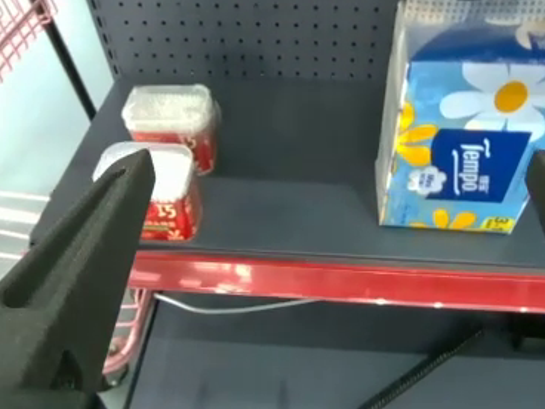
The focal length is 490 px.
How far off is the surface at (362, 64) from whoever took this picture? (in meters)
0.657 meters.
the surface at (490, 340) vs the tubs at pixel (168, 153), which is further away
The surface at (490, 340).
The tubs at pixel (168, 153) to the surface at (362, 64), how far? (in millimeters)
325 millimeters.
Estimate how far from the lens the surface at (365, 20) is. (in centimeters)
60.1 centimeters.
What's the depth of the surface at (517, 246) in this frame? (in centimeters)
47.5 centimeters.
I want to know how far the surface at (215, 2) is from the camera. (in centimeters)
60.7 centimeters.
